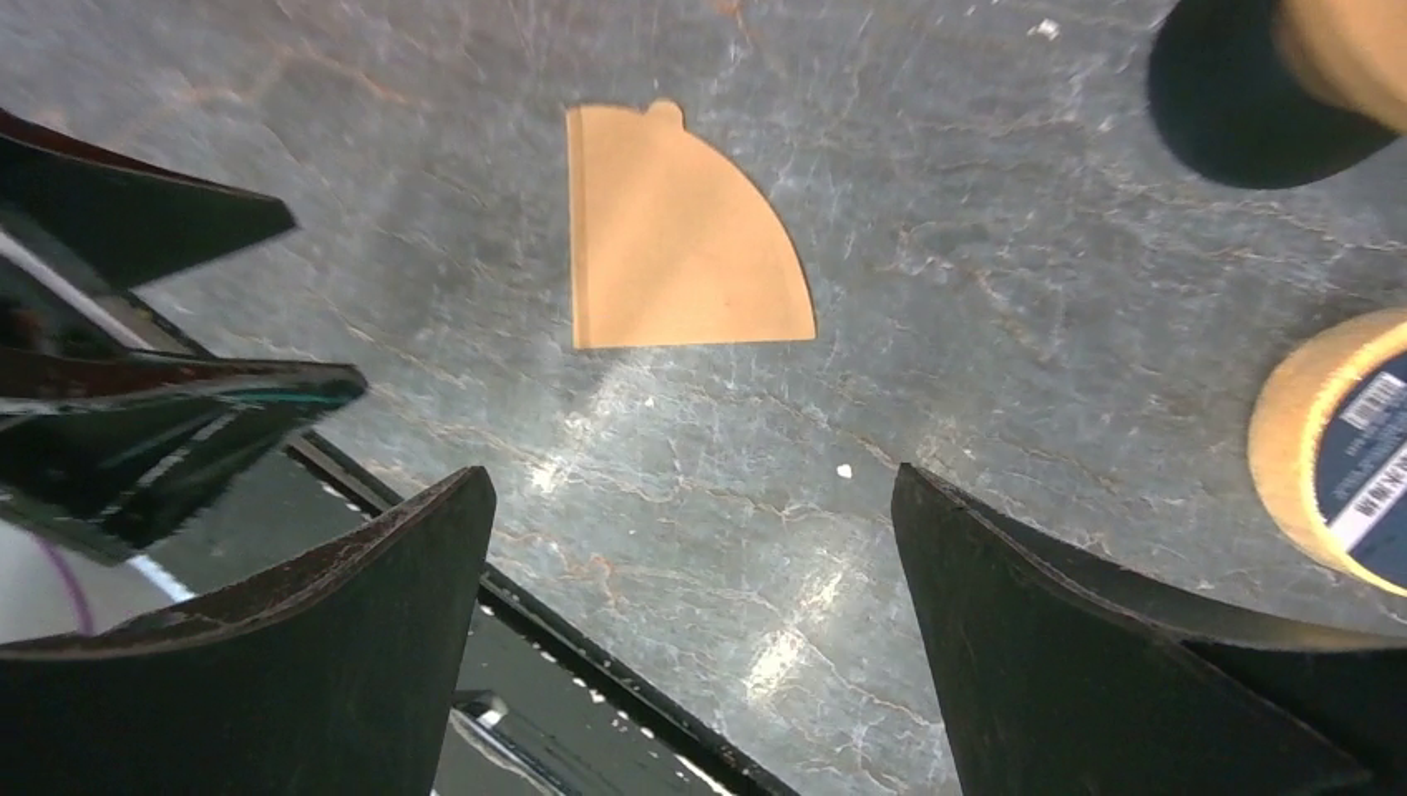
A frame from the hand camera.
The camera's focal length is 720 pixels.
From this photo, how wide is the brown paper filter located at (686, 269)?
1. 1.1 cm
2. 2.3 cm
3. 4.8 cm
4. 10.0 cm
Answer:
4. 10.0 cm
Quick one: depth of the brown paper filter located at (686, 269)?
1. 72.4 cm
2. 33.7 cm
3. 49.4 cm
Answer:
2. 33.7 cm
